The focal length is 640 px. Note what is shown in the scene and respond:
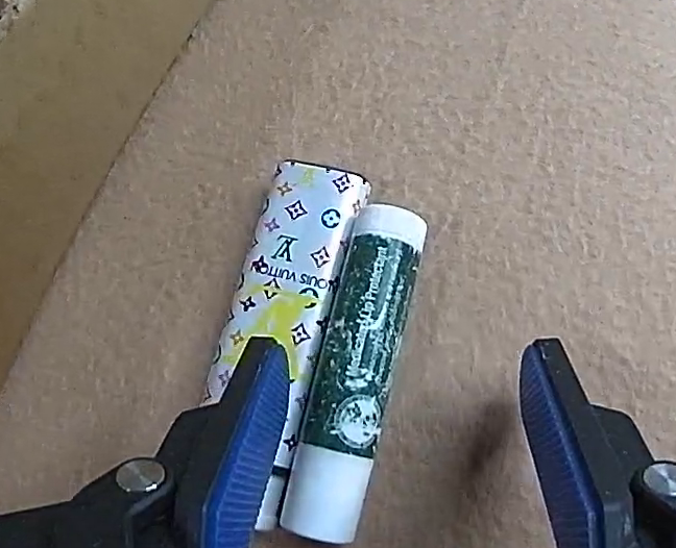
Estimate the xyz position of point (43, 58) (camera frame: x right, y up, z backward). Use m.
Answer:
(-0.062, 0.042, -0.118)

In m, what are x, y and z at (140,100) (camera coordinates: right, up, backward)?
(-0.054, 0.045, -0.162)

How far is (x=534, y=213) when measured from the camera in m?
0.143

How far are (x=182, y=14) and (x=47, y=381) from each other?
4.09 inches

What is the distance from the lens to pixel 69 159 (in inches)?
5.61

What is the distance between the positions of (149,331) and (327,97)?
0.245ft

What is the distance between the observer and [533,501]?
0.125m

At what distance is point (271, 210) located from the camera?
0.471 ft

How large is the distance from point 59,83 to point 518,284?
0.363 ft

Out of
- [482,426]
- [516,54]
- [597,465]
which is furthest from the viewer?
[516,54]

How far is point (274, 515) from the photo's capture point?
12.7 cm

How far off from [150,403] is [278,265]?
4.6cm

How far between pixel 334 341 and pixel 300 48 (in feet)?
0.282

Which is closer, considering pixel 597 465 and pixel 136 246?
pixel 597 465

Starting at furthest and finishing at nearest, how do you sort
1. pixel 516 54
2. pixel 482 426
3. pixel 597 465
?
pixel 516 54 → pixel 482 426 → pixel 597 465

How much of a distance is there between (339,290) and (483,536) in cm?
6.0

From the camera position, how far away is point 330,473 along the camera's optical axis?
12.0 cm

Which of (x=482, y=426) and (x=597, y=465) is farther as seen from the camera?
(x=482, y=426)

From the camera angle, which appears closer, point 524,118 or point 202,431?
point 202,431

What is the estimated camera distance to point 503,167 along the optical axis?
14.8 centimetres

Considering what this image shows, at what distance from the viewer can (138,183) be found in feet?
0.540

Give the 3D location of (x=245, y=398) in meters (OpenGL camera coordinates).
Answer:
(-0.015, -0.020, -0.102)

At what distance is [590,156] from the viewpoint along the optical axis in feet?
0.475
